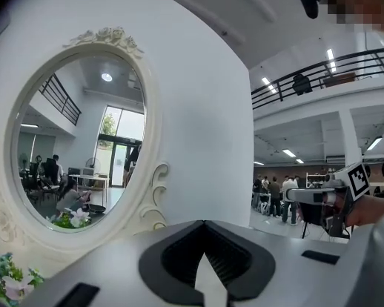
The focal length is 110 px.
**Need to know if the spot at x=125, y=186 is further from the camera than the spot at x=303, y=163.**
No.

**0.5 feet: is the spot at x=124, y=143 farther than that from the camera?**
Yes.

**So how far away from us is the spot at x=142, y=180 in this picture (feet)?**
0.9

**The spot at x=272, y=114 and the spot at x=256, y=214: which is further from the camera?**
spot at x=256, y=214

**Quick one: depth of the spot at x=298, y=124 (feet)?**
6.3

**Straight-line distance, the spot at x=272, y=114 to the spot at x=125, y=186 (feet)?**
10.2

